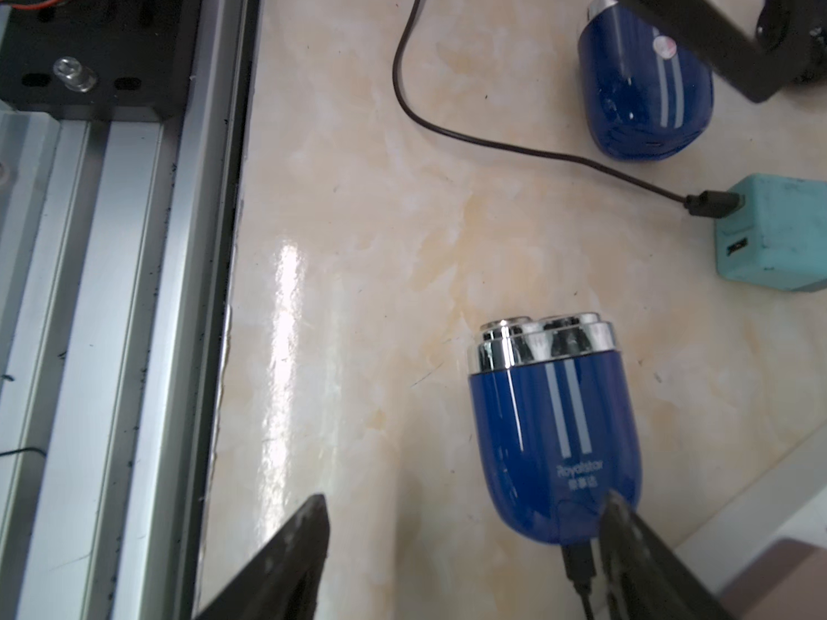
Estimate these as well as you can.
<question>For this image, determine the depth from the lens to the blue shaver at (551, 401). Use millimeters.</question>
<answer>Around 120 millimeters</answer>
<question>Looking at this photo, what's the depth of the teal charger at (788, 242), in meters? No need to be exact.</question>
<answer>Around 0.15 meters</answer>
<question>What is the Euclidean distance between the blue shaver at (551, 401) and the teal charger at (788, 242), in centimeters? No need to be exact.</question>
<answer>Around 12 centimeters</answer>
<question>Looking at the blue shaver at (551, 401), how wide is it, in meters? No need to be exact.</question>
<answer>Around 0.05 meters</answer>
